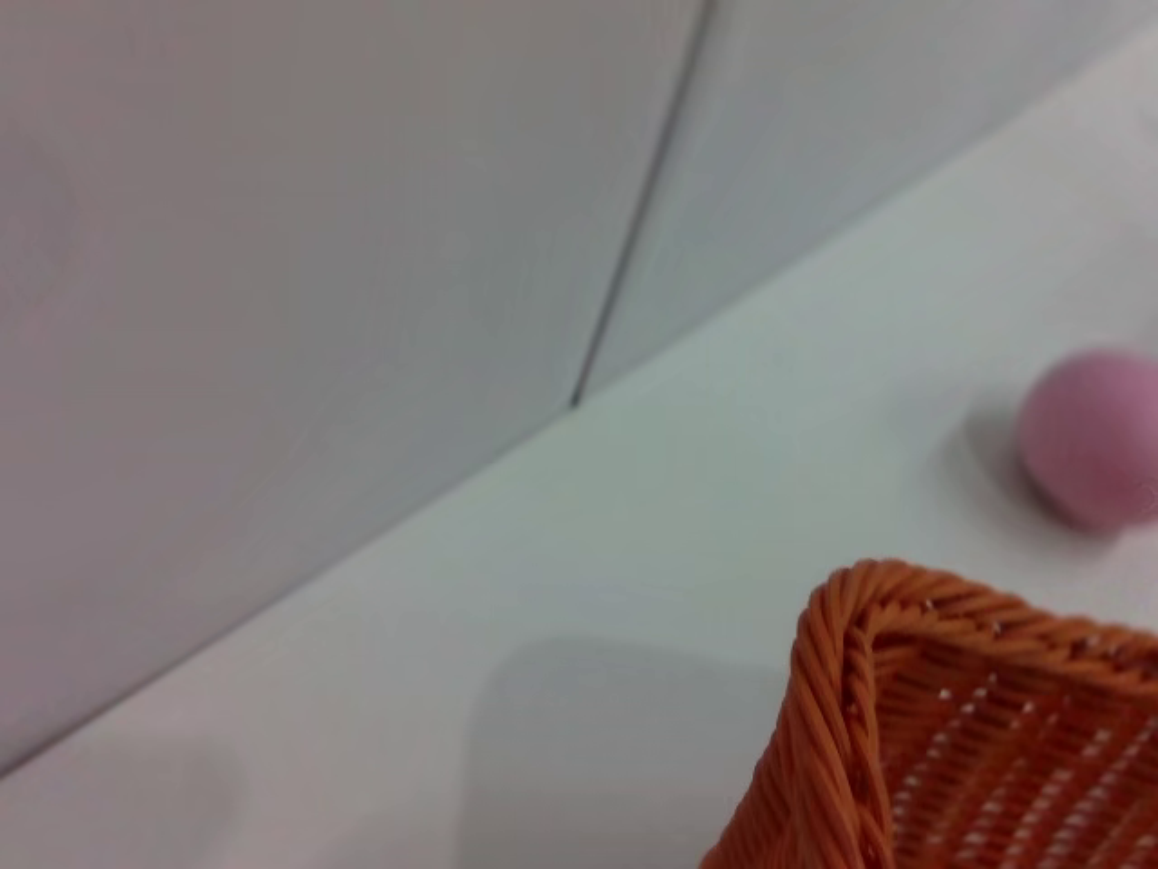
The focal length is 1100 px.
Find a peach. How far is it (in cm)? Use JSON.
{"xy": [1093, 439], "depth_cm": 40.7}
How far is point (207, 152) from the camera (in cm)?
19.1
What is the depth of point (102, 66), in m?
0.165
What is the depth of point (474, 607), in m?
0.348
